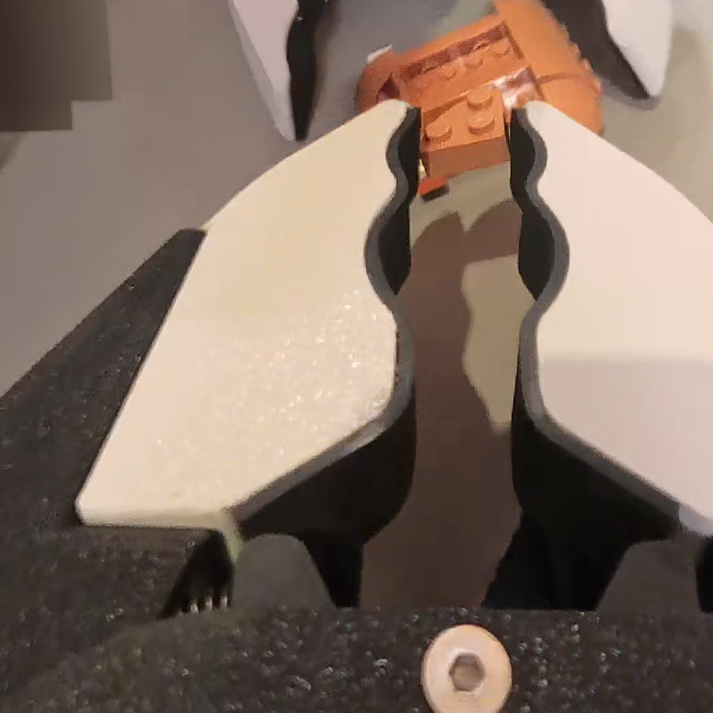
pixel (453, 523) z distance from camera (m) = 0.172
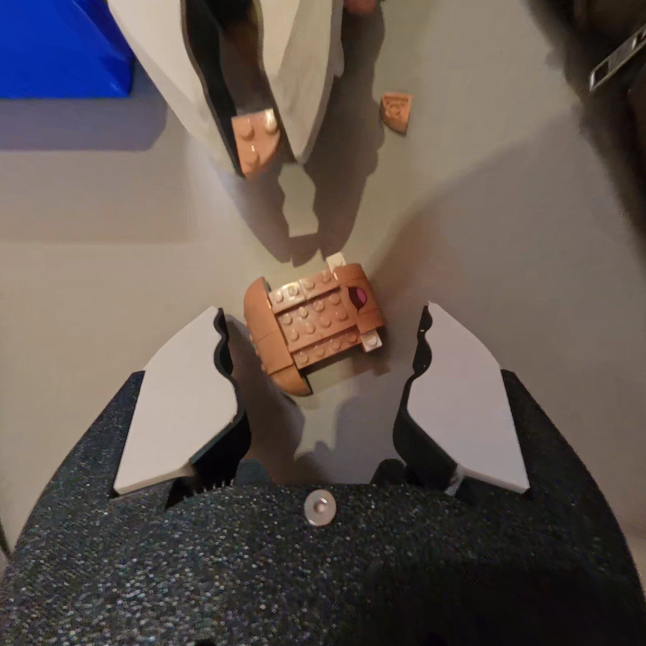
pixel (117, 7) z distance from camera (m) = 0.077
